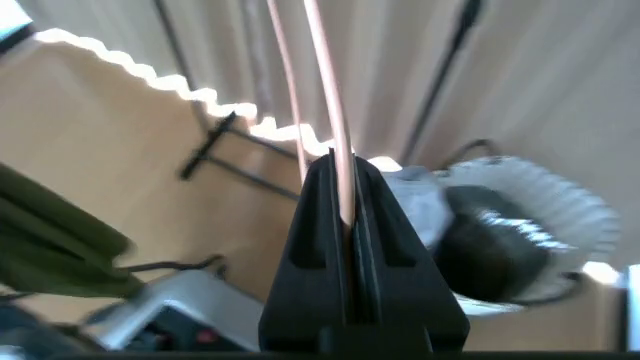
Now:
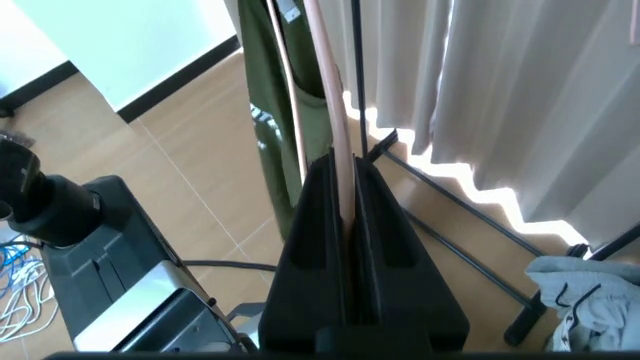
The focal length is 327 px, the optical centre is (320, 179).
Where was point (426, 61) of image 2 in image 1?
[239, 30]
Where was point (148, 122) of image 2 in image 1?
out of view
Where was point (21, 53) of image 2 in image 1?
out of view
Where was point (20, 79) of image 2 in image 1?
out of view
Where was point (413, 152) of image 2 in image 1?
[254, 123]
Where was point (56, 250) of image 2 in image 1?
out of view
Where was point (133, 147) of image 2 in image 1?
out of view
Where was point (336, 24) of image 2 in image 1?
[144, 0]
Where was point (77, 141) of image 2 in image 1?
out of view
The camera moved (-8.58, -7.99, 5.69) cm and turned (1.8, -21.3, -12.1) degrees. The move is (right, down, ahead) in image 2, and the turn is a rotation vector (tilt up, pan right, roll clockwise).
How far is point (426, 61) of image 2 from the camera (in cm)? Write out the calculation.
Same point in image 1: (239, 30)
Lens distortion: small
Corrected for the turn = (239, 30) rotated by (-1.8, 21.3, 12.1) degrees = (393, 42)
Shift in x = 393 - 426 = -33 px
Pixels from centre = 393 - 320 = 73 px
Depth = (focal length * move right - pixels from centre * move ahead) / shift = (327 * (-8.58) - 73 * 5.69) / (-33) = (-2805.66 - 415.37) / (-33) = -3221.03 / (-33) = 97.6 cm
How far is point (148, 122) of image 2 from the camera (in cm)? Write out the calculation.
Same point in image 1: out of view, so can't triangulate
Depth by eye ~ 187.0 cm
